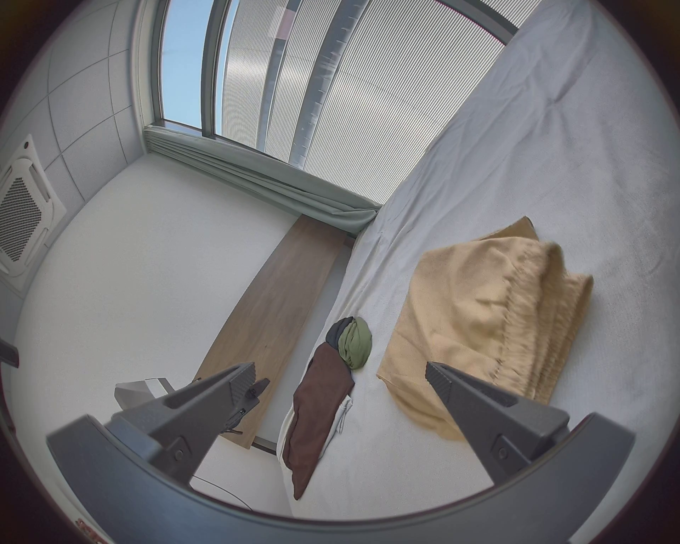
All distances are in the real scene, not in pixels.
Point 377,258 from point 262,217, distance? The distance of point 377,258 from point 262,217 is about 39.8 in.
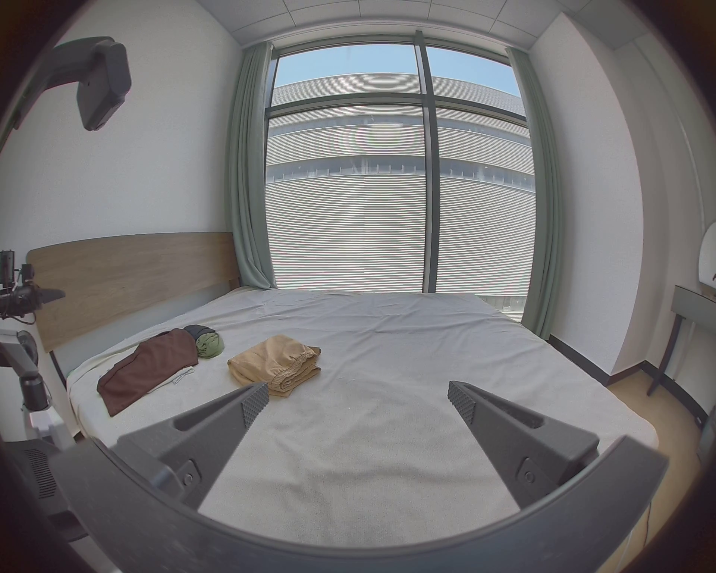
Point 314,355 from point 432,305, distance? The distance of point 314,355 from point 432,305 is about 33.1 in.
